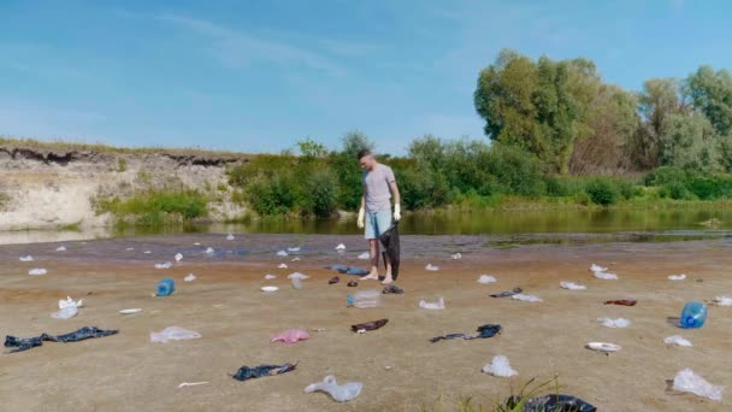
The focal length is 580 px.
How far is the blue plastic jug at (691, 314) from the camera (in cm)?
595.3
